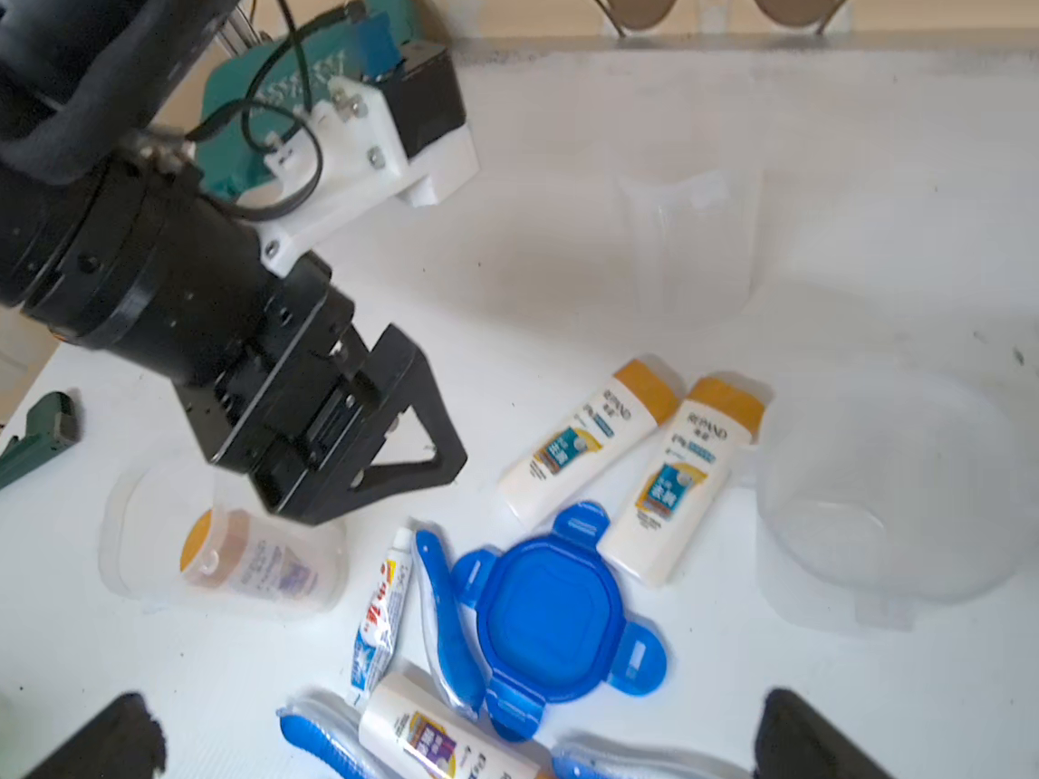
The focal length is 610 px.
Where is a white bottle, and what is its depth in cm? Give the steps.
Position in the image: (716, 422)
Opposite edges: (628, 572), (736, 389)
Size in the image = √((736 − 628)² + (572 − 389)²) = 212 px
True size ≈ 12.5 cm
Depth = focal length × true size / size in the image = 610 × 12.5 / 212 = 36.0 cm
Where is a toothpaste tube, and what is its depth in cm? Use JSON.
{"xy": [379, 633], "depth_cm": 39.4}
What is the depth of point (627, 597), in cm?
35.3
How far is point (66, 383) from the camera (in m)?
0.634
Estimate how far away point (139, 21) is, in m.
0.127
